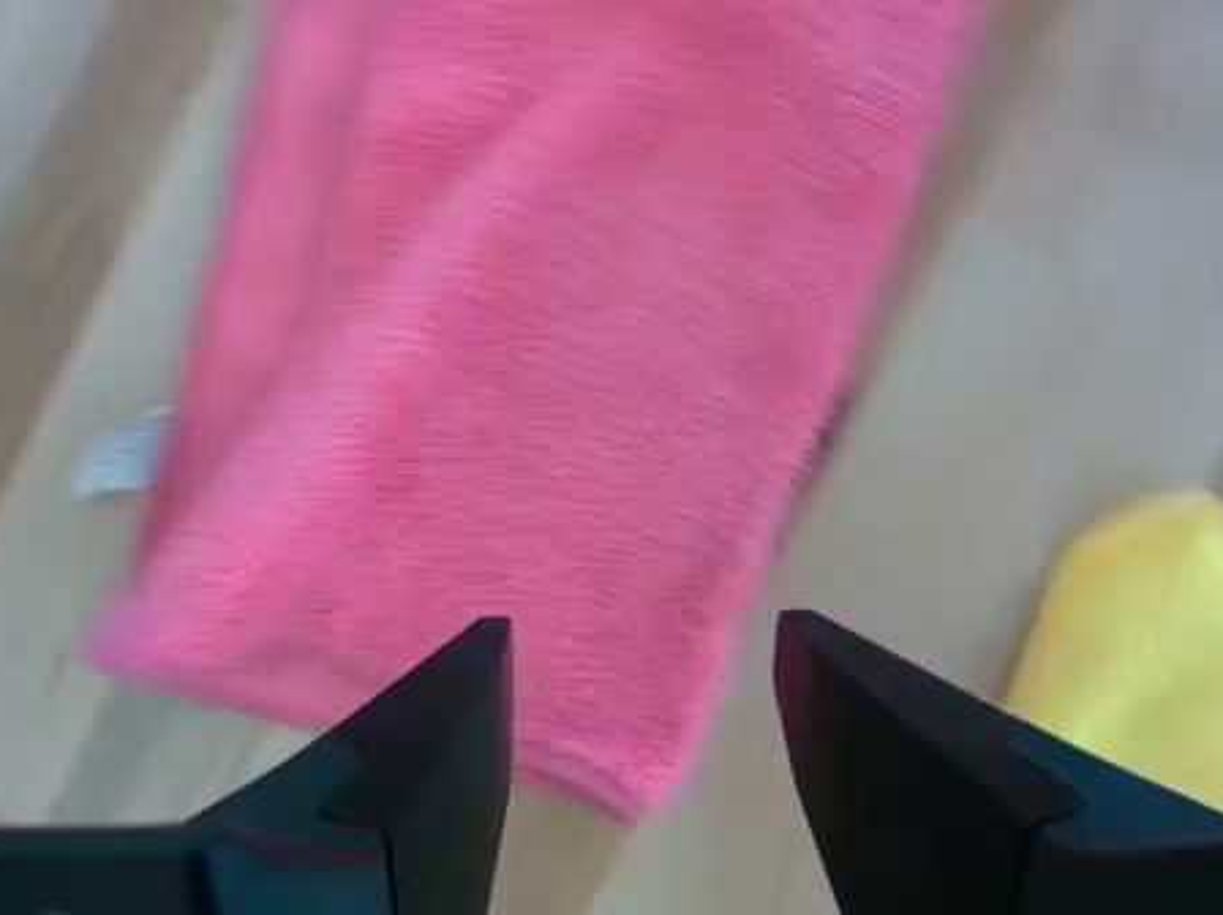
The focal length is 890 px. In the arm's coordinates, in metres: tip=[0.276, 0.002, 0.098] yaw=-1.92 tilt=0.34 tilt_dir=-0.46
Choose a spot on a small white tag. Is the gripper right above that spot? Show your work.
Small white tag: at (118, 467)
Going straight down, the gripper lands at: (587, 575)
Offset right in the picture ≈ -0.112 m
Offset up in the picture ≈ 0.025 m
Picture right, in the arm's axes = (cos(yaw), sin(yaw)) = (cos(-1.92), sin(-1.92)) = (-0.342, -0.940)
Picture up, in the arm's axes = (-sin(yaw), cos(yaw)) = (0.940, -0.342)
Move = offset right × picture right + offset up × picture up = -0.112 × (-0.342, -0.940) + 0.025 × (0.940, -0.342) = (0.062, 0.097) m
Target = tip + move = (0.276, 0.002) + (0.062, 0.097) = (0.338, 0.099) m
Distance to move = √(0.062² + 0.097²) = 0.115 m
Lined up (within 0.02 m)? 0.115 ≥ 0.02, so no
